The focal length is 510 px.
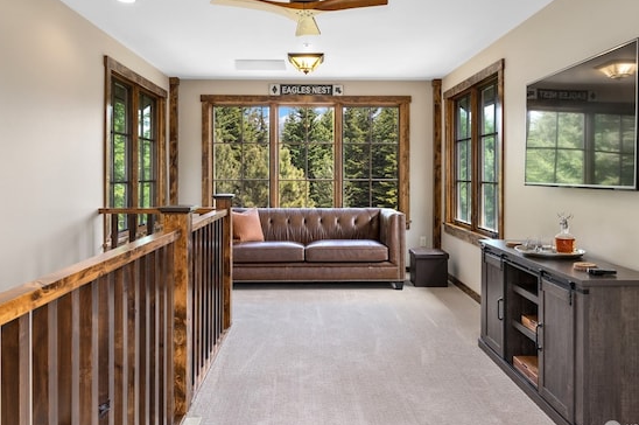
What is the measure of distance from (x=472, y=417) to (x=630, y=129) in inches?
64.7

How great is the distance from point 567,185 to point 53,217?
3486mm

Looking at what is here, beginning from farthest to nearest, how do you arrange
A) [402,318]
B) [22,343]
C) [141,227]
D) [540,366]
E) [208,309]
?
[141,227] → [402,318] → [208,309] → [540,366] → [22,343]

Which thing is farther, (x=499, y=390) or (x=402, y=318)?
(x=402, y=318)

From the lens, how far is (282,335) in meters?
3.96

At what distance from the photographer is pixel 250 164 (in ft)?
22.2

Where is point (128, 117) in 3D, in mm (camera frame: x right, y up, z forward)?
(-1993, 995, 5332)

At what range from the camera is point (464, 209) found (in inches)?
236

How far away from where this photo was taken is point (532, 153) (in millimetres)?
3652

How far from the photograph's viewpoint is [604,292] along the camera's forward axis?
2333mm

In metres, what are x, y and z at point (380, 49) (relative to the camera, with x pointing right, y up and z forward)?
(0.61, 1.62, 5.05)

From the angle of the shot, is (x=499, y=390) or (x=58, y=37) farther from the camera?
(x=58, y=37)

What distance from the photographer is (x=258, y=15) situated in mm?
3998

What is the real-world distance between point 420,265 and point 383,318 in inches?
59.8

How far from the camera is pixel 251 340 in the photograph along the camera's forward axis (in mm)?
3849

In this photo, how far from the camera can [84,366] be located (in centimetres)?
147

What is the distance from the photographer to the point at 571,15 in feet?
11.0

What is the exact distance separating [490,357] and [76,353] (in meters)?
2.81

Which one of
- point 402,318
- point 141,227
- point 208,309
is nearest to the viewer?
point 208,309

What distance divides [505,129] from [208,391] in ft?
10.7

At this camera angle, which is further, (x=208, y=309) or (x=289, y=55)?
(x=289, y=55)

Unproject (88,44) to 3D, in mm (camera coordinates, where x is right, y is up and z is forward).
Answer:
(-1899, 1374, 4176)

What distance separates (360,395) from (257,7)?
7.68 feet
